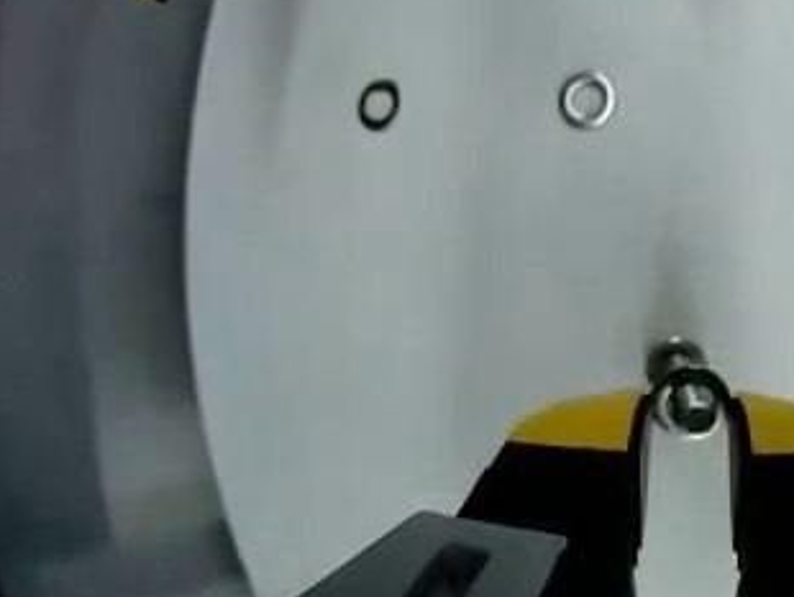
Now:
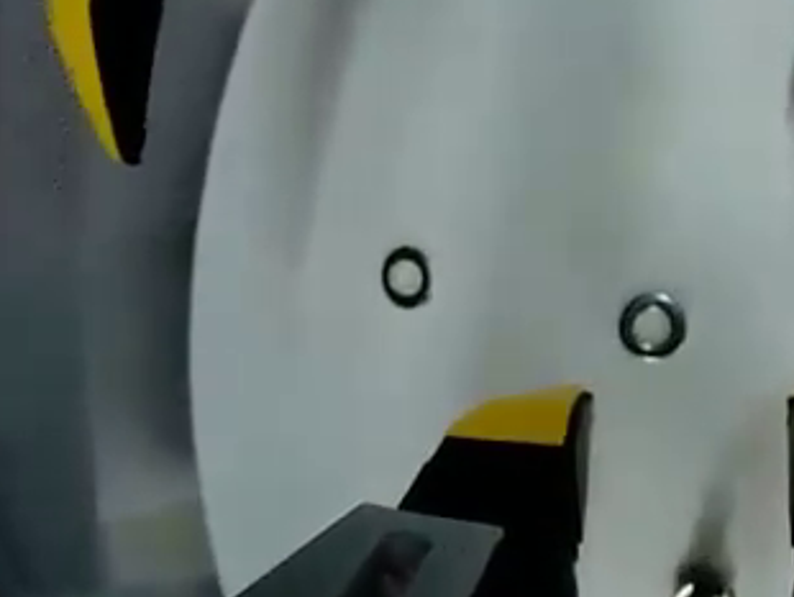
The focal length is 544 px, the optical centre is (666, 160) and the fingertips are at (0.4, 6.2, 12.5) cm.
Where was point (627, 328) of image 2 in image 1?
[564, 103]
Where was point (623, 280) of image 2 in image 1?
[556, 67]
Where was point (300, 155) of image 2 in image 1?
[277, 48]
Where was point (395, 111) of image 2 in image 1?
out of view
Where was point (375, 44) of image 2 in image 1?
out of view
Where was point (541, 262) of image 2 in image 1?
[488, 66]
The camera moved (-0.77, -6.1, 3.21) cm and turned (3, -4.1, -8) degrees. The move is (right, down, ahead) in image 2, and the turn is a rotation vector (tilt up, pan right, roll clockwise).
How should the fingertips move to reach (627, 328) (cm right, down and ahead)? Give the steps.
In image 1: (564, 103)
Lens distortion: small
With the camera's turn undone = (564, 103) rotated by (-3, 4.1, 8) degrees = (611, 121)
Shift in y = 121 - 328 = -207 px
Pixels from centre = 121 - 160 = -39 px
Depth = (focal length * move down - pixels from centre * move ahead) / shift = (544 * (-6.1) - (-39) * 3.21) / (-207) = (-3318.4 - (-125.19)) / (-207) = -3193.21 / (-207) = 15.4 cm
Right of the camera = (x - centre x) * depth / focal length = (627 - 666) * 15.4 / 544 = -1.1 cm
Down from the camera = (y - centre y) * depth / focal length = (328 - 160) * 15.4 / 544 = 4.8 cm
From the fingertips = (right, down, depth) - fingertips = (-1.1, 4.8, 15.4) - (0.4, 6.2, 12.5) = (-1.5, -1.4, 2.9) cm
Between the fingers? no
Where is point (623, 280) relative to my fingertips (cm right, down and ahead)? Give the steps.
In image 1: (556, 67)
Lens distortion: small
With the camera's turn undone = (556, 67) rotated by (-3, 4.1, 8) degrees = (608, 85)
Shift in y = 85 - 280 = -195 px
Pixels from centre = 85 - 160 = -75 px
Depth = (focal length * move down - pixels from centre * move ahead) / shift = (544 * (-6.1) - (-75) * 3.21) / (-195) = (-3318.4 - (-240.75)) / (-195) = -3077.65 / (-195) = 15.8 cm
Right of the camera = (x - centre x) * depth / focal length = (623 - 666) * 15.8 / 544 = -1.2 cm
Down from the camera = (y - centre y) * depth / focal length = (280 - 160) * 15.8 / 544 = 3.5 cm
From the fingertips = (right, down, depth) - fingertips = (-1.2, 3.5, 15.8) - (0.4, 6.2, 12.5) = (-1.6, -2.7, 3.3) cm
Between the fingers? no
